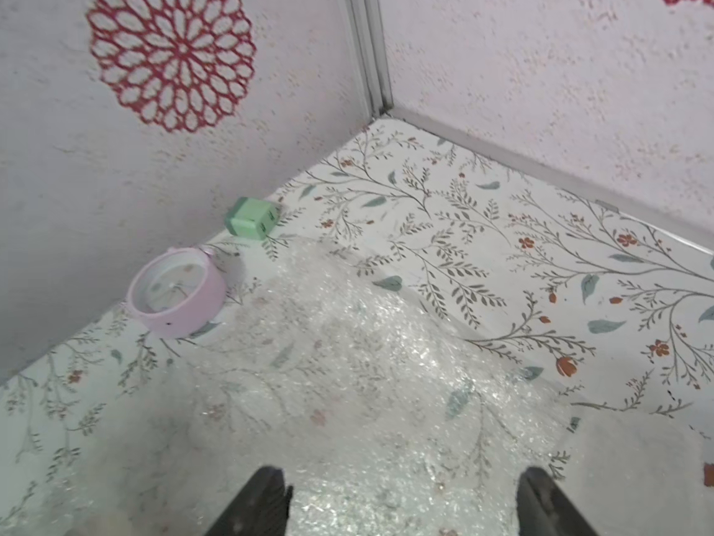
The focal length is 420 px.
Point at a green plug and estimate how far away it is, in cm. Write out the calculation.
Location: (254, 215)
Edge pixels: (228, 214), (277, 222)
Size in the image = √((277 - 228)² + (222 - 214)²) = 50 px
Physical size ≈ 5.5 cm
Distance from the camera = focal length · physical size / size in the image = 420 · 5.5 / 50 = 46.2 cm
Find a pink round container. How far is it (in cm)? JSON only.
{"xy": [176, 290], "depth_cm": 42.3}
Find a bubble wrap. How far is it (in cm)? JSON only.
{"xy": [328, 386], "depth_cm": 35.4}
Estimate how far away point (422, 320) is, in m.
0.381
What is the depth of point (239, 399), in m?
0.358
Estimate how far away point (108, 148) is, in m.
0.444
